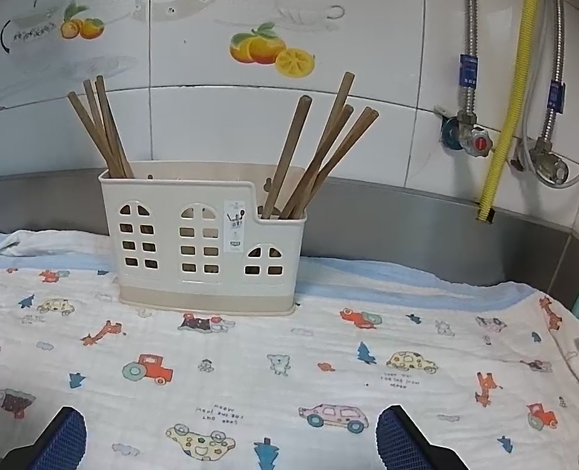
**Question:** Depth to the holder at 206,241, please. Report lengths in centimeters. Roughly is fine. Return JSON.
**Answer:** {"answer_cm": 34}

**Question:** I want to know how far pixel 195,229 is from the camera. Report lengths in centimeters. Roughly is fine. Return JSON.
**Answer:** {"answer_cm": 33}

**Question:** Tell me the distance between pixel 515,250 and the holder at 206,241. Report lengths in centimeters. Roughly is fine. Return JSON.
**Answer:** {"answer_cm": 45}

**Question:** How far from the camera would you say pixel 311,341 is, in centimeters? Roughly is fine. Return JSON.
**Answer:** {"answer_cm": 35}

